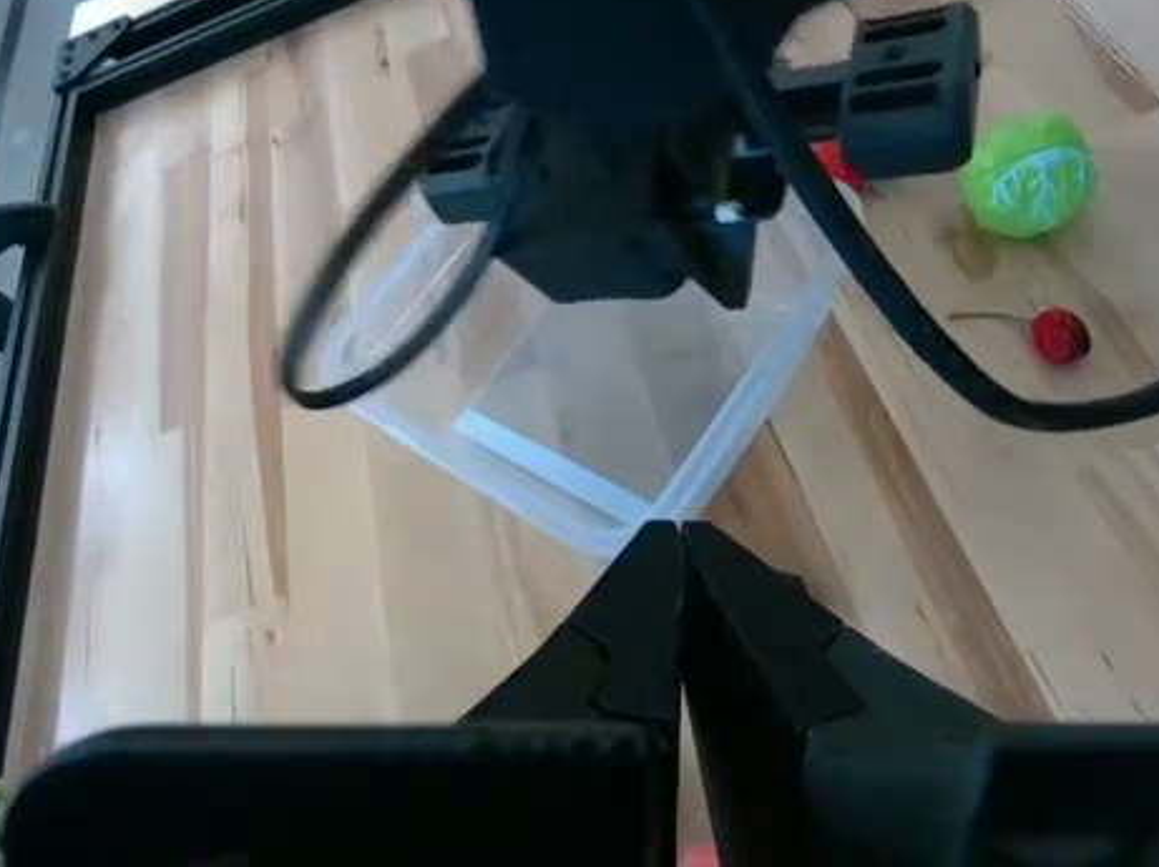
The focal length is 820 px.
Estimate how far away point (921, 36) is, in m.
0.209
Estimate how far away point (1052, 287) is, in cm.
33.1
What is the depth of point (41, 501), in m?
0.413
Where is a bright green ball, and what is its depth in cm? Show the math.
Position in the image: (1032, 167)
Endpoints: (1000, 121), (1053, 226)
Span in the image = √((1053 - 1000)² + (226 - 121)²) = 118 px
Actual span ≈ 4.8 cm
Distance = focal length × actual span / span in the image = 820 × 4.8 / 118 = 33.4 cm
